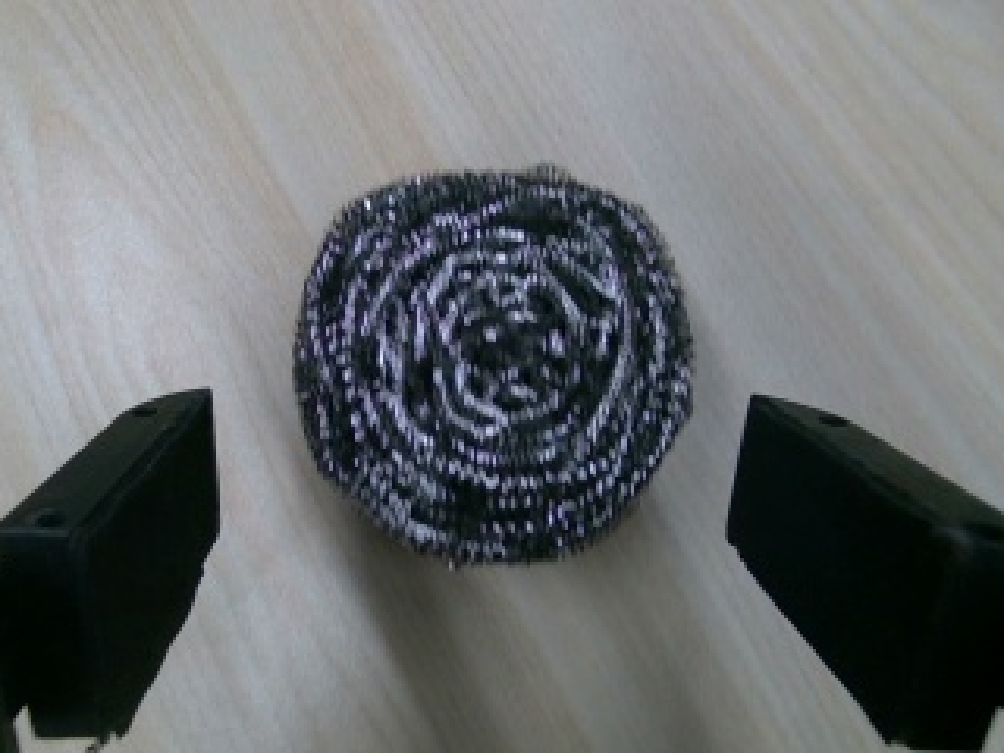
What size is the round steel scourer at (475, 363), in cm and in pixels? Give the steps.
Real size ~ 5.9 cm
Endpoints: (296, 363), (688, 363)
Apparent size = 688 - 296 = 392 px
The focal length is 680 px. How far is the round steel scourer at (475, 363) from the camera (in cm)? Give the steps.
Distance = focal length * real size / apparent size = 680 * 5.9 / 392 = 10.2 cm
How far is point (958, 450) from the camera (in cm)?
12.2
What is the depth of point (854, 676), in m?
0.073
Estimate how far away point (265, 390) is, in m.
0.133
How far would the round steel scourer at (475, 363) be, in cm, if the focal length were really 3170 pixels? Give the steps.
Distance = focal length * real size / apparent size = 3170 * 5.9 / 392 = 47.7 cm
